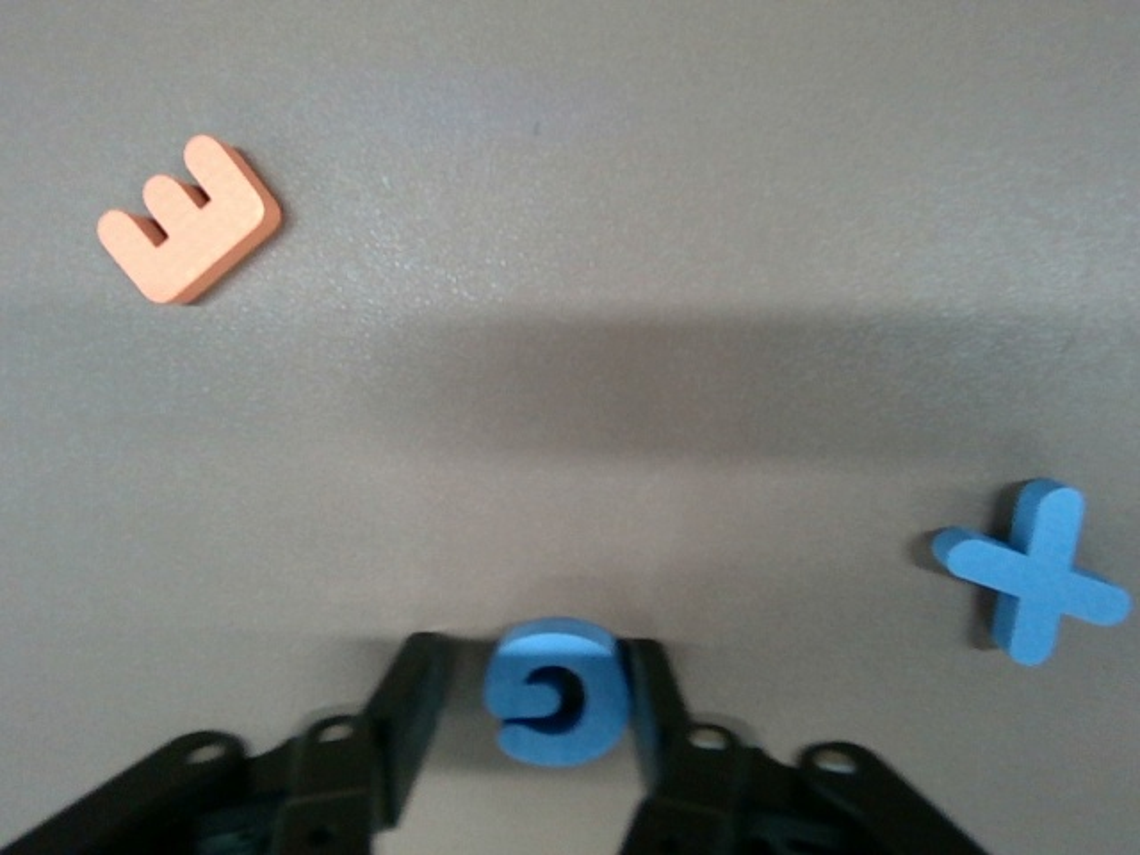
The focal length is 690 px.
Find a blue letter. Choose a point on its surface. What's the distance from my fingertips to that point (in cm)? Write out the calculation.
Where the fingertips would meet: at (532, 695), depth ≈ 16.4 cm
Blue letter: at (554, 692), depth ≈ 15.0 cm
Ahead = object depth - fingertip depth = 15.0 - 16.4 = -1.4 cm
Right of the fingertips ≈ 0.6 cm
Down from the fingertips ≈ -0.6 cm
Total distance = √(ahead² + right² + down²) = √((-1.4)² + 0.6² + (-0.6)²) = 1.6 cm
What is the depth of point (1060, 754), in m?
0.154
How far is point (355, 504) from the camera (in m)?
0.150
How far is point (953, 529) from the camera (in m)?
0.145
